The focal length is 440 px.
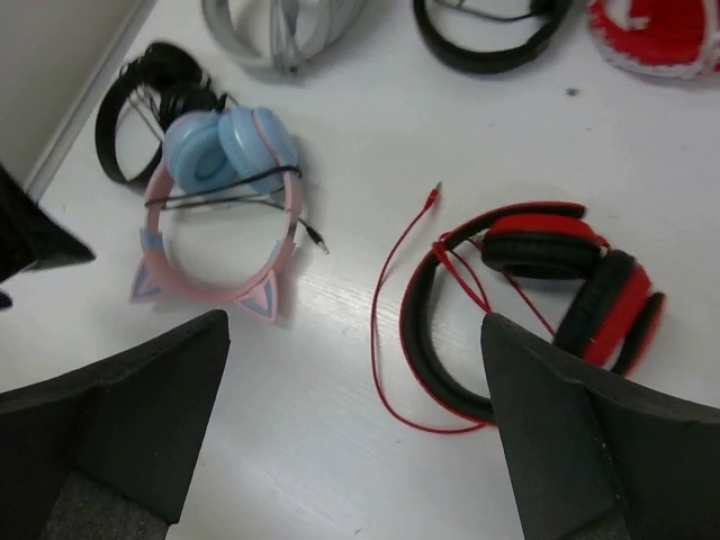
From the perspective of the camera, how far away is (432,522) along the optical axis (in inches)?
13.94

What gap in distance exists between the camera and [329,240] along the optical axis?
0.44 meters

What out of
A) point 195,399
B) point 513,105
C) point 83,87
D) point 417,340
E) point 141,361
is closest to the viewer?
point 141,361

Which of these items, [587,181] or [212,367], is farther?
[587,181]

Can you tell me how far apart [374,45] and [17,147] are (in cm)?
51.5

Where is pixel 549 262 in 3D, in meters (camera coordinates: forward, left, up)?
(0.308, -0.126, 0.003)

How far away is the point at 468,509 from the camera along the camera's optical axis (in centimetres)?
35.0

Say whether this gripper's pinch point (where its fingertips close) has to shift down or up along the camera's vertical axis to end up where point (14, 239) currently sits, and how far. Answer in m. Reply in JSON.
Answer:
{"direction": "up", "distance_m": 0.036}

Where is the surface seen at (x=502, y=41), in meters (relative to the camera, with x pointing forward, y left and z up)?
(0.448, -0.135, 0.231)

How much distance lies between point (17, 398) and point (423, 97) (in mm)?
446

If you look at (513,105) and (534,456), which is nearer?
(534,456)

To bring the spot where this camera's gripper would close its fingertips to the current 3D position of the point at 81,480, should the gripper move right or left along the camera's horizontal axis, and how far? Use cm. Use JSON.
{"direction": "left", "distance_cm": 4.4}

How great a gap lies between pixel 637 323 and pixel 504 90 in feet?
0.85

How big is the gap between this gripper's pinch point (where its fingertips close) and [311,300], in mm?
288

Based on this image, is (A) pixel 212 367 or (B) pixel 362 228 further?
(B) pixel 362 228

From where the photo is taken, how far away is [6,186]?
0.948 ft

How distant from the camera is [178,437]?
0.11m

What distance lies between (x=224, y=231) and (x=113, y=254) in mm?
149

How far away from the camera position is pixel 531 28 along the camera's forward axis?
44.2 cm

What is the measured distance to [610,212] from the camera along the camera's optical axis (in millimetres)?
379

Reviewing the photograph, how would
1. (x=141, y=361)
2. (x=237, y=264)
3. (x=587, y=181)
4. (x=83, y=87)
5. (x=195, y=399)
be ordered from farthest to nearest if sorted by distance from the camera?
(x=83, y=87) → (x=237, y=264) → (x=587, y=181) → (x=195, y=399) → (x=141, y=361)

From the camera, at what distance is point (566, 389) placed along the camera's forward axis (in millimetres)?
85

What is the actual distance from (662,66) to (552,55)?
9.8 centimetres

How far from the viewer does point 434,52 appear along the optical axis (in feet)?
1.49

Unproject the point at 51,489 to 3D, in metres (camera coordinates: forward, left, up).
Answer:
(0.068, 0.050, -0.035)

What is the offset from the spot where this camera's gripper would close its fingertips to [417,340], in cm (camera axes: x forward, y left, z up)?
(21.6, -4.6, -4.2)

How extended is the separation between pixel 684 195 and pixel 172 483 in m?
0.42
